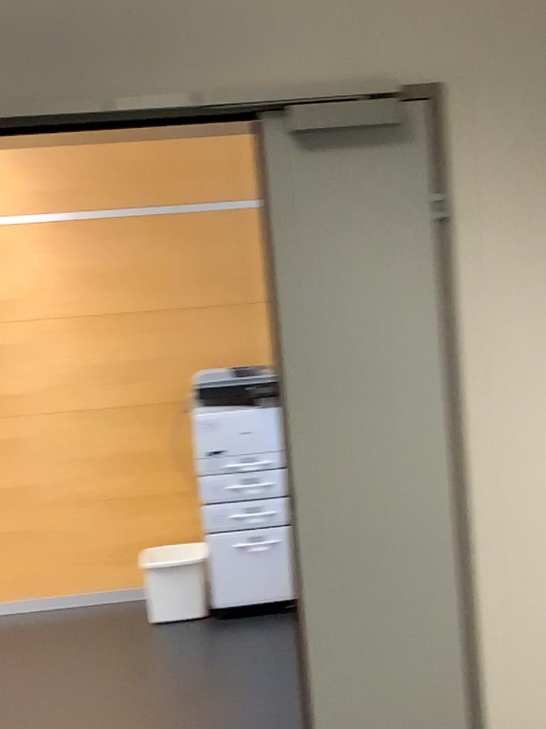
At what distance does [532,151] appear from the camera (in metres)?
2.94

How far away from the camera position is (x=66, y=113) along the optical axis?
2.82 meters

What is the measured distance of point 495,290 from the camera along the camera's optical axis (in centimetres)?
294

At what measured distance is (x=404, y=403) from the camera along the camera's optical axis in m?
2.93

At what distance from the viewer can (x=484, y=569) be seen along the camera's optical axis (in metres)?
2.97

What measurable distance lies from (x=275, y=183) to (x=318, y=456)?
0.70m

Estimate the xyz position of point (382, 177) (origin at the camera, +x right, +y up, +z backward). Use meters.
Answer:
(0.28, 0.47, -2.90)

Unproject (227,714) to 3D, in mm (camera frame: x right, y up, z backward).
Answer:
(-178, -1360, -4362)

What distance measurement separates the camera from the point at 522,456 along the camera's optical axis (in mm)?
2969

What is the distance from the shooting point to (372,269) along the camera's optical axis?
291cm

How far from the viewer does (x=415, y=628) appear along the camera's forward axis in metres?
2.96

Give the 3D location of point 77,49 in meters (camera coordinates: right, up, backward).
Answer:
(-0.47, 0.76, -2.84)

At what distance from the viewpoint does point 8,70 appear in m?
2.83
